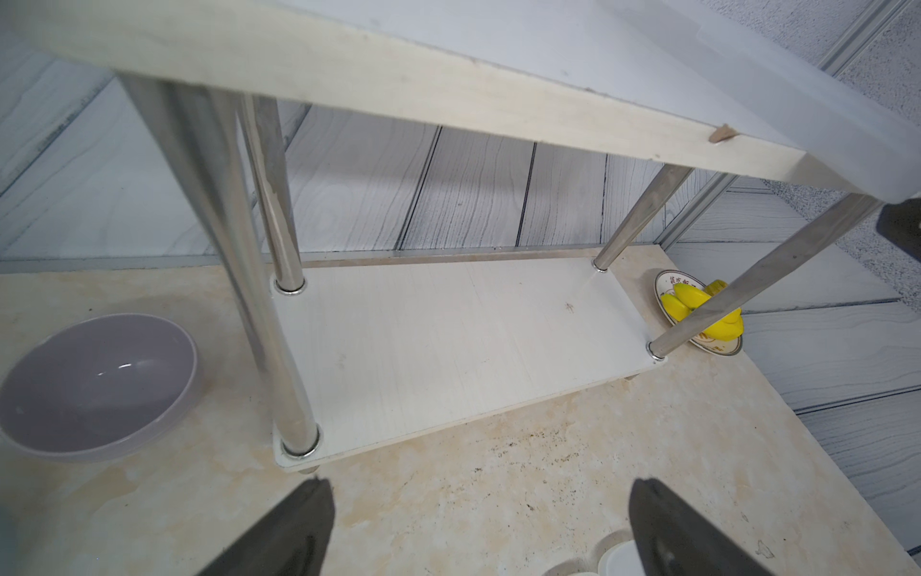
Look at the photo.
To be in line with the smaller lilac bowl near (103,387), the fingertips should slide twelve inches left.
